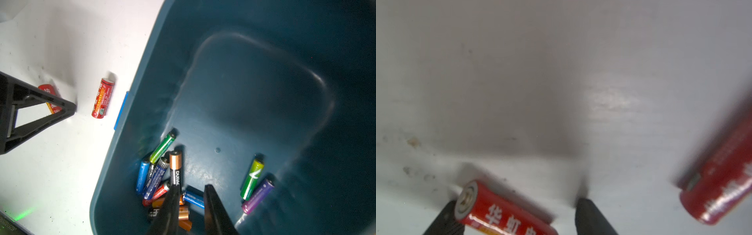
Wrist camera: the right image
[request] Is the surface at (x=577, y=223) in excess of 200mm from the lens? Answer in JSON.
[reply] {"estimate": false}
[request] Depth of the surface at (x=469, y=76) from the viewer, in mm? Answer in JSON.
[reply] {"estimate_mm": 57}
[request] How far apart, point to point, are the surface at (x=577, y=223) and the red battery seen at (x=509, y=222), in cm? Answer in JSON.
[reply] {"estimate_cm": 3.1}
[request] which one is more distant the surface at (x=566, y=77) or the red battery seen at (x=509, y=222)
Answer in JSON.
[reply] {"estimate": "red battery seen at (x=509, y=222)"}
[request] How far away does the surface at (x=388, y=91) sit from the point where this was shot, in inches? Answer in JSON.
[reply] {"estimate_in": 2.2}
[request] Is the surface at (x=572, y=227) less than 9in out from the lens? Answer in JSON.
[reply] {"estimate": true}
